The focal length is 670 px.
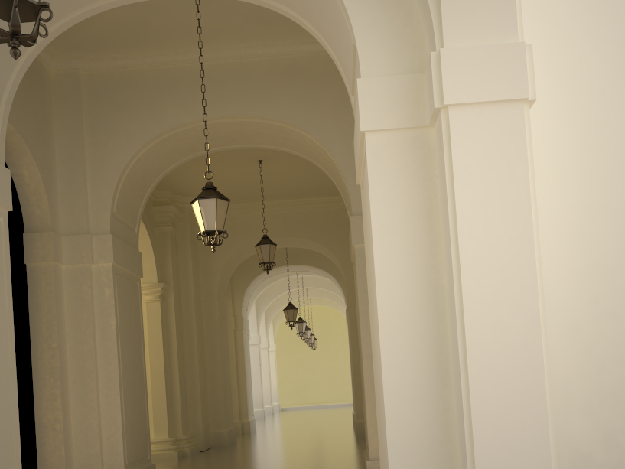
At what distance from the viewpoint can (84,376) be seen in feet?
31.6

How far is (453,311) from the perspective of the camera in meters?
4.99

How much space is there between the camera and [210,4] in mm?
9449

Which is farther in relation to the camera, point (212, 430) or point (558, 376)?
point (212, 430)

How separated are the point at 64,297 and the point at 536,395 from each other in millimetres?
7404

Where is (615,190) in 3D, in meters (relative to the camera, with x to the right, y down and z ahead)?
(3.02, -0.42, 6.81)

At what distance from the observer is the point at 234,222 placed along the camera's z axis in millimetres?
18907

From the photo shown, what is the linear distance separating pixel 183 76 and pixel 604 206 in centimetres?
648

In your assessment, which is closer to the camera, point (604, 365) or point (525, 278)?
point (525, 278)

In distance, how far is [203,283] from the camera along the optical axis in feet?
61.0

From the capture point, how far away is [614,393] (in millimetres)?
6382

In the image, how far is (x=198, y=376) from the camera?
1707 centimetres

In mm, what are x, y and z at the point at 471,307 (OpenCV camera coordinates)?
(1159, 529, 4847)

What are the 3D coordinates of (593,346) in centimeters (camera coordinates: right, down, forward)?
(278, 109, 649)

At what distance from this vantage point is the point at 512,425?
4.65 metres

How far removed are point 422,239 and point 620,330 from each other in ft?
8.58

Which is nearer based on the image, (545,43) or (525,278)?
(525,278)

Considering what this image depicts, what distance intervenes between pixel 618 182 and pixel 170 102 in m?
6.50

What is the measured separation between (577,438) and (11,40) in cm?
573

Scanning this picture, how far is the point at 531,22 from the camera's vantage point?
7.21m

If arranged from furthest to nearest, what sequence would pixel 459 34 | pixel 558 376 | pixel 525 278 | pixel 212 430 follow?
pixel 212 430, pixel 558 376, pixel 459 34, pixel 525 278

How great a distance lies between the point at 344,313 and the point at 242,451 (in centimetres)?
2360

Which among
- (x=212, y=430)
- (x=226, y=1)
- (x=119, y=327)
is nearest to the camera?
(x=226, y=1)
